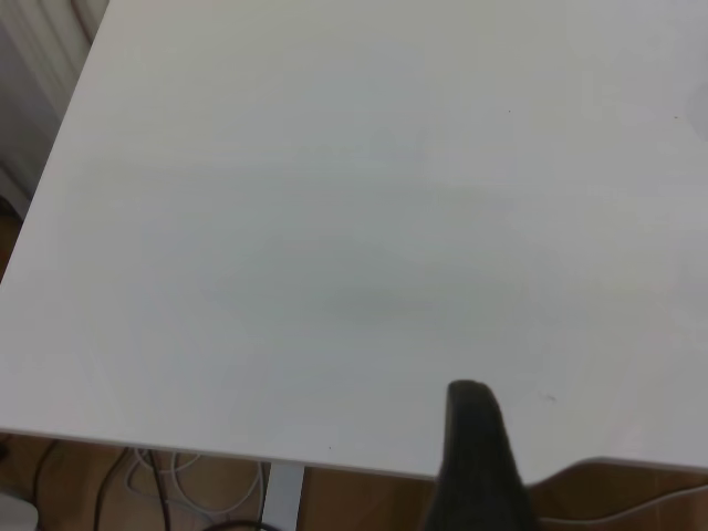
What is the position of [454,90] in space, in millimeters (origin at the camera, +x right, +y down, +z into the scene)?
(82, -164, 606)

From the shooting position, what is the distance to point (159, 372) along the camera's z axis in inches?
19.61

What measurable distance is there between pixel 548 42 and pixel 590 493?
39.06 inches

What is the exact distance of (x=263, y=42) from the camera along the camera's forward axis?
0.642 metres

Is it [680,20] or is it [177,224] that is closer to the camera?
[177,224]

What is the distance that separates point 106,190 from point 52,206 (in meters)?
0.045

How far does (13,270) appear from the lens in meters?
0.542

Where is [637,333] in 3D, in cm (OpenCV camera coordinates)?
(20.0, 4.3, 49.6)

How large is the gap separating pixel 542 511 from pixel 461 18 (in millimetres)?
1007

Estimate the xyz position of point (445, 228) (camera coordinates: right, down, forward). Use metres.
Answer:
(0.067, -0.037, 0.543)

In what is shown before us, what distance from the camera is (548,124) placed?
58.4 cm

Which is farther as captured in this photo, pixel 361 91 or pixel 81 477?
pixel 81 477

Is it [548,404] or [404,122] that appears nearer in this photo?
[548,404]

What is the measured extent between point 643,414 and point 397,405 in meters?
0.168

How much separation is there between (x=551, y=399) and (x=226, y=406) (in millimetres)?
229

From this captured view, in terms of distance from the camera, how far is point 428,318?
0.509 meters

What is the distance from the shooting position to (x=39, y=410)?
1.600ft

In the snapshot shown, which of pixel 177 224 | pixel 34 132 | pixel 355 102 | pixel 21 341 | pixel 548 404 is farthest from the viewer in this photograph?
pixel 34 132

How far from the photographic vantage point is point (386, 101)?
1.982 ft

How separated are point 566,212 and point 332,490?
0.996 meters

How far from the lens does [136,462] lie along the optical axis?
1444 millimetres

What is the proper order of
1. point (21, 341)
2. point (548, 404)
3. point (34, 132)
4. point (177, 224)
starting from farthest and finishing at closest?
point (34, 132), point (177, 224), point (21, 341), point (548, 404)

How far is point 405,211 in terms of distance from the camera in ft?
1.809
